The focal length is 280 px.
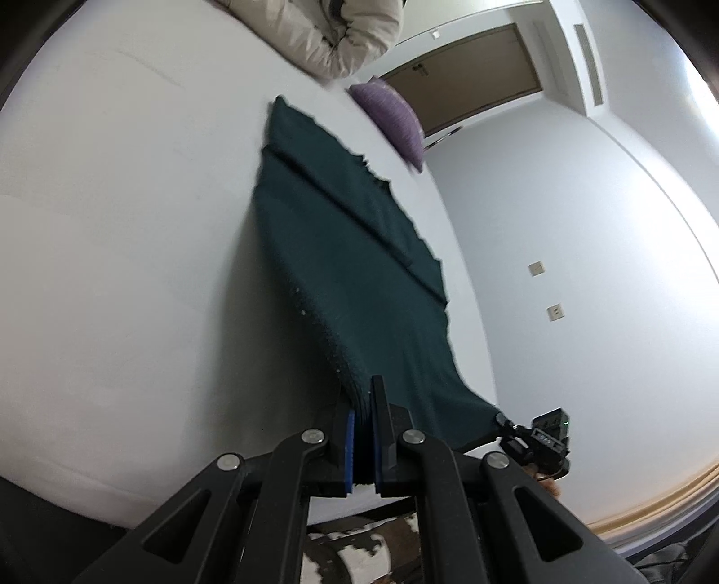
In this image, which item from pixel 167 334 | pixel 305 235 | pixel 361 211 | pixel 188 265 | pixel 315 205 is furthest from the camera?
pixel 361 211

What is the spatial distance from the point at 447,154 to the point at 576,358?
2.203 m

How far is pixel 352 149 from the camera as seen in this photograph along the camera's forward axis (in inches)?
20.16

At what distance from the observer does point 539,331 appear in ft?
4.591

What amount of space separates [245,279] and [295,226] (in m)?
0.073

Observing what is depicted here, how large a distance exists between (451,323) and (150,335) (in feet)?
1.967

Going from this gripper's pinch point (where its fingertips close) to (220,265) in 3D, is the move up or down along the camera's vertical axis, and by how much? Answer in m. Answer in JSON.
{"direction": "up", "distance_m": 0.069}

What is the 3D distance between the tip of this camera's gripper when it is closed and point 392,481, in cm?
7.0

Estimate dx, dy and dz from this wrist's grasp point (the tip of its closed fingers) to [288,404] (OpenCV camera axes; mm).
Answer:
(-54, 35, 65)

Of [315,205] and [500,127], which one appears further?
[500,127]

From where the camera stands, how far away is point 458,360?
569 millimetres

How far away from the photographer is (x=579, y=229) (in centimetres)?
138.2

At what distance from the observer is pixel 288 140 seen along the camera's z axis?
292mm

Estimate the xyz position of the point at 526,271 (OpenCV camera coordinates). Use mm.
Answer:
(1092, -261, 1565)

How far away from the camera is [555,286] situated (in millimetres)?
1409

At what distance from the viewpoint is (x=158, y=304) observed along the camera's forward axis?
13.5cm

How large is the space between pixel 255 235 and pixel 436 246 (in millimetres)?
643

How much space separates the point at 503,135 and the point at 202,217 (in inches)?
113.71

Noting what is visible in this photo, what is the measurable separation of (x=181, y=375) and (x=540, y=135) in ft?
9.602

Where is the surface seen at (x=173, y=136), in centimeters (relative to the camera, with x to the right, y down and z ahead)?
(-16.4, -15.4, 16.4)

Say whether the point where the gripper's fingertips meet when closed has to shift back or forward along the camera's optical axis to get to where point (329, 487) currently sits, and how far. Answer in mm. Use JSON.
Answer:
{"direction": "back", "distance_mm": 69}

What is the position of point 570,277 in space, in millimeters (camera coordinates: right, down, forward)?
(1317, -213, 1356)

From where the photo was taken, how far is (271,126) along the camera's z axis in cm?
28.3

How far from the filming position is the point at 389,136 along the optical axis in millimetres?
848

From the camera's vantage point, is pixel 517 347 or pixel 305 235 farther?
pixel 517 347

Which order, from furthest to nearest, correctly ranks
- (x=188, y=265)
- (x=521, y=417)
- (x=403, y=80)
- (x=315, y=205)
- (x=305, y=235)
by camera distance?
(x=403, y=80), (x=521, y=417), (x=315, y=205), (x=305, y=235), (x=188, y=265)

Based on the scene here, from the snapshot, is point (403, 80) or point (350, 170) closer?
point (350, 170)
